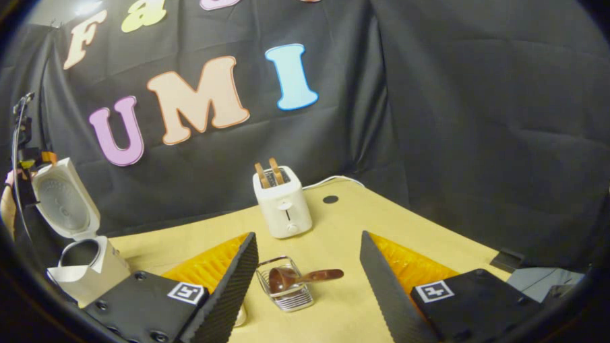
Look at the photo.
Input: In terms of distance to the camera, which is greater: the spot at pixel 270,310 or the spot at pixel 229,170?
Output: The spot at pixel 229,170
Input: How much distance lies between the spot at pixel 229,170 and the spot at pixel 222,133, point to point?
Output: 17.2 cm
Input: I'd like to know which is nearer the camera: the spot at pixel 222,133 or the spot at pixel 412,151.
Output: The spot at pixel 222,133
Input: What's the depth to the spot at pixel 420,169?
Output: 95.2 cm
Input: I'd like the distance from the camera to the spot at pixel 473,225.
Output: 75.8 cm
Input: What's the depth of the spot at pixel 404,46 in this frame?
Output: 77.8 cm
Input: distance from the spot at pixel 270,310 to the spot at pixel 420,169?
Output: 93.2 cm
